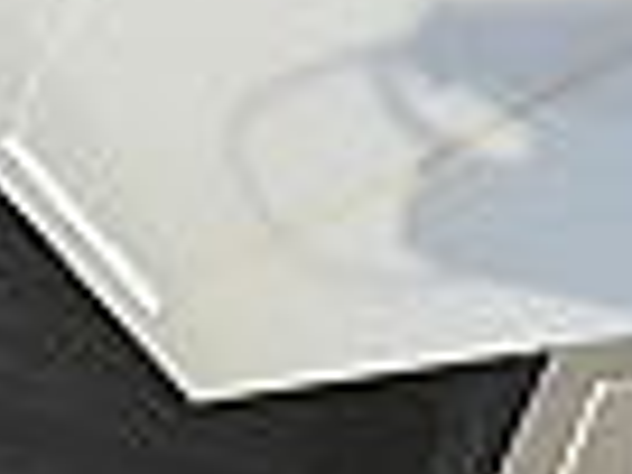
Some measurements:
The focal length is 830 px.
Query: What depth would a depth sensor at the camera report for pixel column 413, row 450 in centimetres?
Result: roughly 100.0 cm
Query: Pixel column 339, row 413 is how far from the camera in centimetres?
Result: roughly 96.6 cm
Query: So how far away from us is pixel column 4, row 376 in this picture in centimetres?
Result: roughly 80.8 cm
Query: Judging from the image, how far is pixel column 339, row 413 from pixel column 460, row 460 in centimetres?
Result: roughly 17.6 cm
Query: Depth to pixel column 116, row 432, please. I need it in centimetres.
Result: roughly 84.5 cm
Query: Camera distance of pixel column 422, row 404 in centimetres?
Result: roughly 102.0 cm
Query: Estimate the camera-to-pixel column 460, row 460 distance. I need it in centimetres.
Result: roughly 102.7 cm
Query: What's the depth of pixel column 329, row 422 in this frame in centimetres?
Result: roughly 95.7 cm
